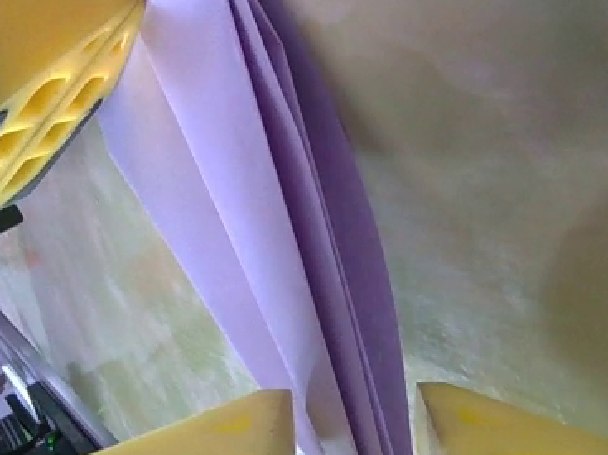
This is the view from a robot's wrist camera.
How far apart are the fingertips and the stacked paper layers near [221, 96]?
=> The fingertips are 5.3 cm from the stacked paper layers near [221, 96].
